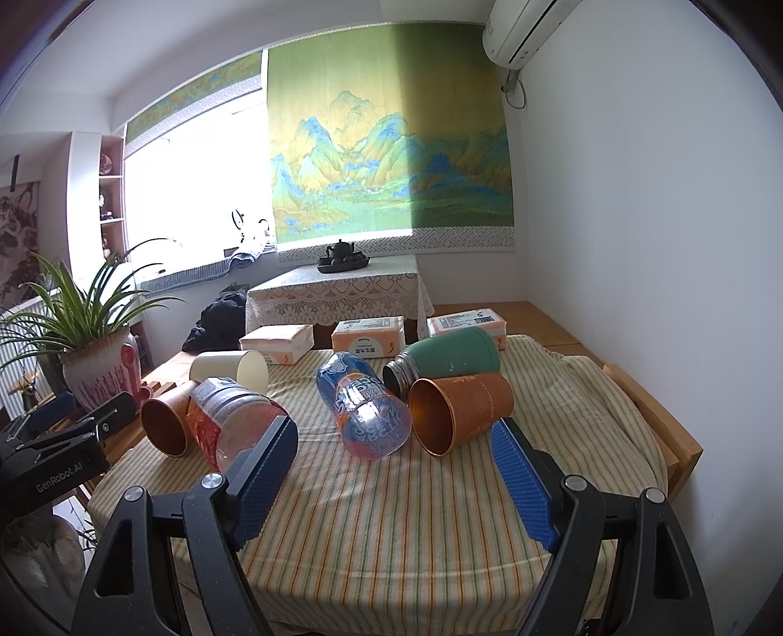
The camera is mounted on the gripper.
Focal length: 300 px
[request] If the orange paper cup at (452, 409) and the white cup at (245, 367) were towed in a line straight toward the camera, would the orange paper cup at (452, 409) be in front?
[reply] yes
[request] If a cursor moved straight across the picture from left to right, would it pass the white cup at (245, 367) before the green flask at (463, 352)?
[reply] yes
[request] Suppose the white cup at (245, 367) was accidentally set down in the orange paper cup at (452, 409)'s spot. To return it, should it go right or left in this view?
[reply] left
